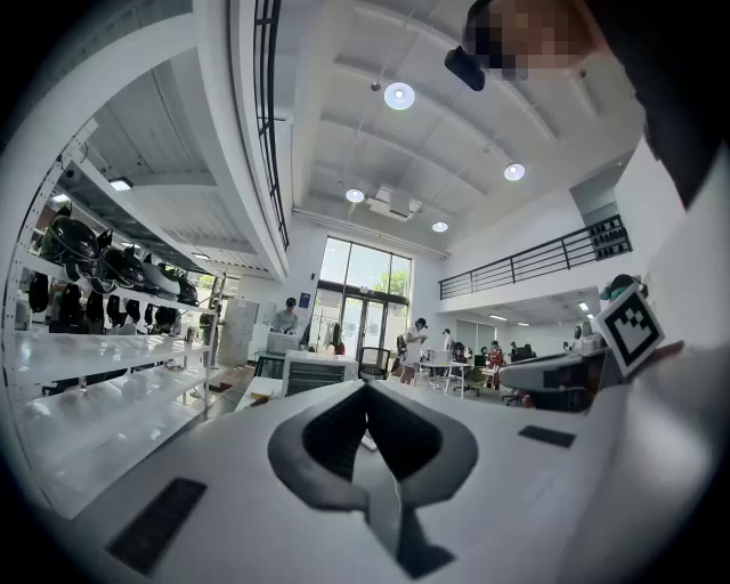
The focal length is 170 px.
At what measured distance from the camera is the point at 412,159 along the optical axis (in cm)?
418.6

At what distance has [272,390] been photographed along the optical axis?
0.894 metres

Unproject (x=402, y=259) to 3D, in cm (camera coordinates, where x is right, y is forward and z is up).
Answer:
(161.9, 699.2, 141.5)

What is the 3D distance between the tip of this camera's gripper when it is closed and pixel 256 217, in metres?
2.759

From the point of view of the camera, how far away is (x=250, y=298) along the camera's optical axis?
4.776 m

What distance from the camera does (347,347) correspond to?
18.839 ft

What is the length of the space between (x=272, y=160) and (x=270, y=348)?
3106 mm

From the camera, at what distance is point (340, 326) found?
5679 millimetres

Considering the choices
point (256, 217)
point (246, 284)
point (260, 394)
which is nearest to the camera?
point (260, 394)

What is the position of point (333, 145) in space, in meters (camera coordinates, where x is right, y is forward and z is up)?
(-0.856, 4.029, 4.293)

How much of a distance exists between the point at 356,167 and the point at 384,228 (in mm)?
2470

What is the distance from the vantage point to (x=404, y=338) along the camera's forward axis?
3.579 meters

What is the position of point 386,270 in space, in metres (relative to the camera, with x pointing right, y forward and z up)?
(0.903, 6.708, 0.888)

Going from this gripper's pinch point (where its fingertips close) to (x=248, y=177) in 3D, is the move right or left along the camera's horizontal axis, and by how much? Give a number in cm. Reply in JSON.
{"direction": "left", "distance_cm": 132.1}

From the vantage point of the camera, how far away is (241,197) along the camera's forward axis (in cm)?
154.5

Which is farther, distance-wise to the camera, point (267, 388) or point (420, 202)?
point (420, 202)

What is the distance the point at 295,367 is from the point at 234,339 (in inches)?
181.71

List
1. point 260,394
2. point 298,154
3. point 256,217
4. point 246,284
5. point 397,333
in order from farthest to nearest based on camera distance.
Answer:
point 397,333 > point 246,284 > point 298,154 > point 256,217 > point 260,394

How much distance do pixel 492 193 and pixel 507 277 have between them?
3.053 meters

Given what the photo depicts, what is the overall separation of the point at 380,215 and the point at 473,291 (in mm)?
4492

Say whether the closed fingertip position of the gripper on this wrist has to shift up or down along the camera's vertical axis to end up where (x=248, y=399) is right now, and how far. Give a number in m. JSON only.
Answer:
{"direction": "down", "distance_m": 0.523}

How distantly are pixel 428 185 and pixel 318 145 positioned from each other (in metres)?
3.662

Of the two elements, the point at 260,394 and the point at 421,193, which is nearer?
the point at 260,394

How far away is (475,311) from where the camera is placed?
5618 mm

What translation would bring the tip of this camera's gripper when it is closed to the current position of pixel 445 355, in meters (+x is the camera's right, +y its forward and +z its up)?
(1.675, 3.104, -1.221)

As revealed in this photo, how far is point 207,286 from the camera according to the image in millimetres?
4479
